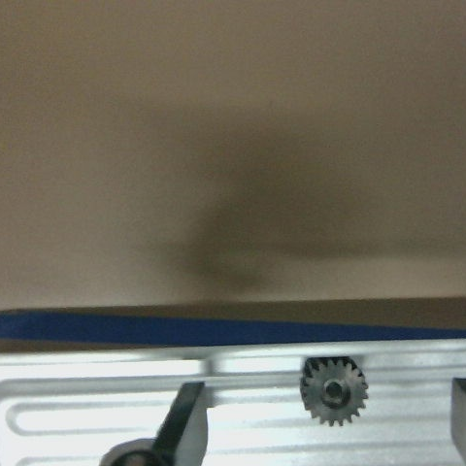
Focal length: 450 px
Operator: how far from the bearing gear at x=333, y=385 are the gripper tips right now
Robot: 1.7 centimetres.
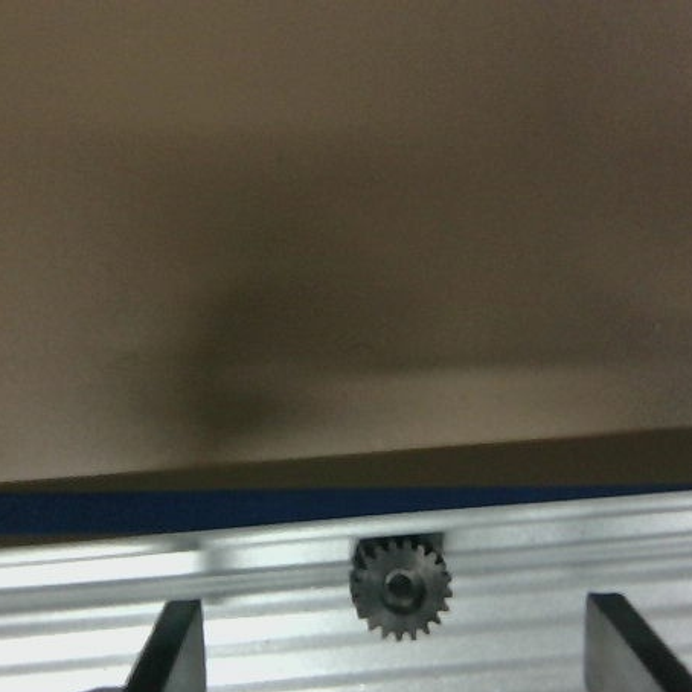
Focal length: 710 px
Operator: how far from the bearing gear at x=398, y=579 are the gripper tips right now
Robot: 1.5 centimetres.
